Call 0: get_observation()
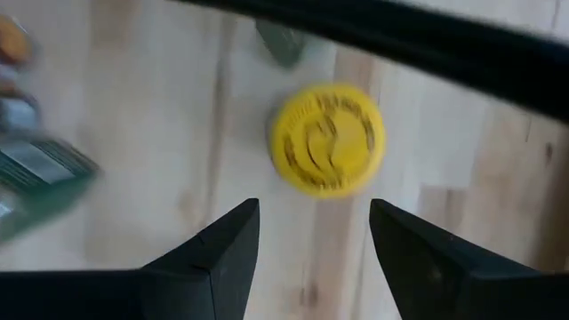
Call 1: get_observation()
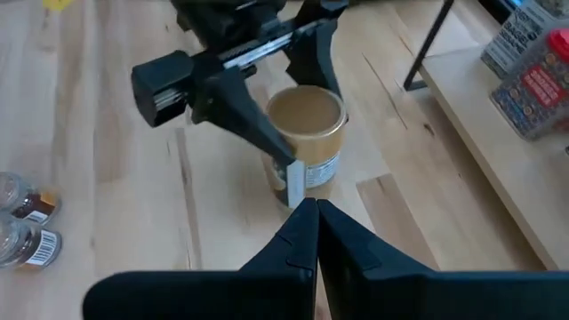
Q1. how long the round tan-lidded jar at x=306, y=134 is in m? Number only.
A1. 0.071

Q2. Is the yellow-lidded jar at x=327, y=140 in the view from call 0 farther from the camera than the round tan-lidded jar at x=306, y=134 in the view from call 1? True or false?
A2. False

